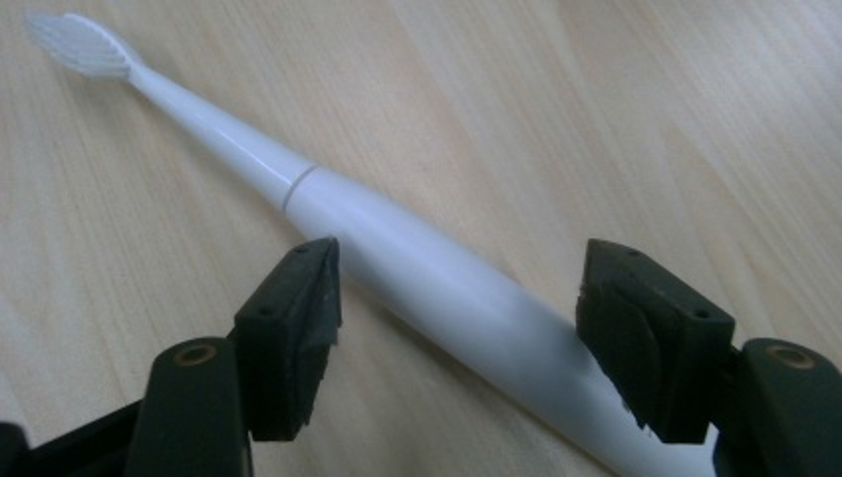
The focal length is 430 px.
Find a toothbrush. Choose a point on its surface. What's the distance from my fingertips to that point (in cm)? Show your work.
Where the fingertips would meet: pixel (454, 271), depth: about 11.2 cm
Toothbrush: pixel (469, 309), depth: about 11.1 cm
Ahead = object depth - fingertip depth = 11.1 - 11.2 = -0.1 cm
Right of the fingertips: about 0.4 cm
Down from the fingertips: about 1.0 cm
Distance = sqrt(ahead^2 + right^2 + down^2) = sqrt((-0.1)^2 + 0.4^2 + 1.0^2) = 1.1 cm
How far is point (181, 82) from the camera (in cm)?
13.3
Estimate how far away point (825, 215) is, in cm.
15.2
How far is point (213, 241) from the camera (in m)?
0.13
